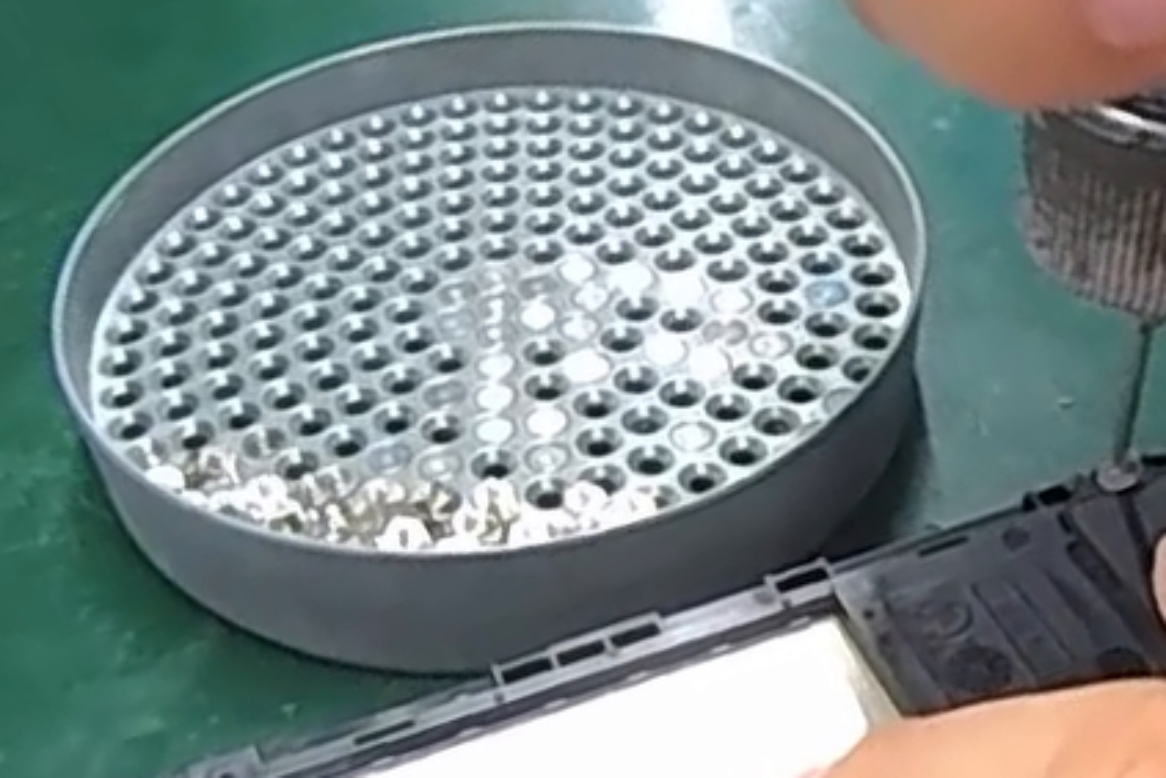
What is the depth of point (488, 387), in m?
0.214
